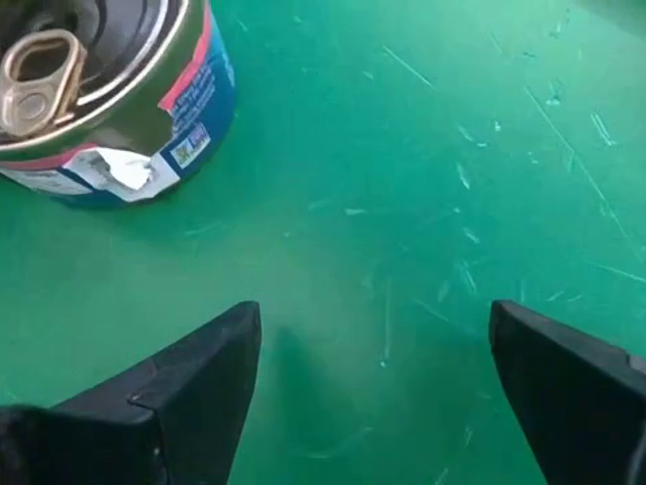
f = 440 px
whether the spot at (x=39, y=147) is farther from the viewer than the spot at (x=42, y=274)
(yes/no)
No

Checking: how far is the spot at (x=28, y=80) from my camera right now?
10.5 centimeters

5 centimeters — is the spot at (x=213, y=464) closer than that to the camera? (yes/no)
No

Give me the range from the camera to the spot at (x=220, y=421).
8.1 centimeters

